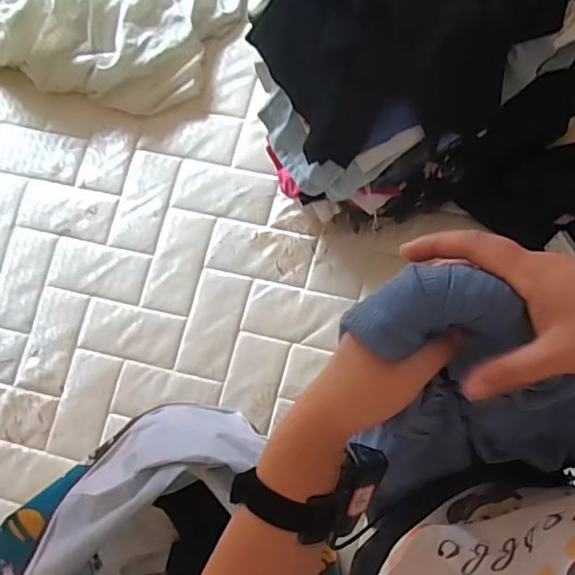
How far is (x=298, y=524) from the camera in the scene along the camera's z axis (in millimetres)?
335

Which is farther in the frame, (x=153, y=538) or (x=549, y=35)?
(x=153, y=538)

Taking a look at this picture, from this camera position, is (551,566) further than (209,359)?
No

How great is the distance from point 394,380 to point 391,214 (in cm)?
70.3

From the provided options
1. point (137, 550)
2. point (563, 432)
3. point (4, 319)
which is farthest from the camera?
point (4, 319)

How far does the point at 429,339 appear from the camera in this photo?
0.33 m

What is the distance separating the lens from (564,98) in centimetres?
93.4

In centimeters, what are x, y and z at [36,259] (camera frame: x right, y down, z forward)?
(-48.0, -3.6, 119.3)

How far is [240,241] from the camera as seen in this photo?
110.2 centimetres

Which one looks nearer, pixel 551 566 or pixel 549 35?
pixel 551 566

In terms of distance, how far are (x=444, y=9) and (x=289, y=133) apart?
0.893ft

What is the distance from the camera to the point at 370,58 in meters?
0.75

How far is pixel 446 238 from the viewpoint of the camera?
1.047 feet

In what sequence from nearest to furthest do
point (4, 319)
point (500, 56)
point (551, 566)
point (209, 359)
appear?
1. point (551, 566)
2. point (500, 56)
3. point (209, 359)
4. point (4, 319)

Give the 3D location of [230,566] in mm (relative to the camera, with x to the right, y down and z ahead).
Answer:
(-37, 185, 338)

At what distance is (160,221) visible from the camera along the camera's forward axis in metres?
1.16

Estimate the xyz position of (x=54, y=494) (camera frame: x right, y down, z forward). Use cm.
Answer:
(-30.7, 28.7, 74.9)

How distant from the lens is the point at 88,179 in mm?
1211

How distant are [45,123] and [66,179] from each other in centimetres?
12.5

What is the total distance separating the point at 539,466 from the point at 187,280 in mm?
812

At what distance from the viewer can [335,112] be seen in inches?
30.37

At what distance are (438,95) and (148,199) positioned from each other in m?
0.64

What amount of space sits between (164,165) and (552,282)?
99.7 centimetres
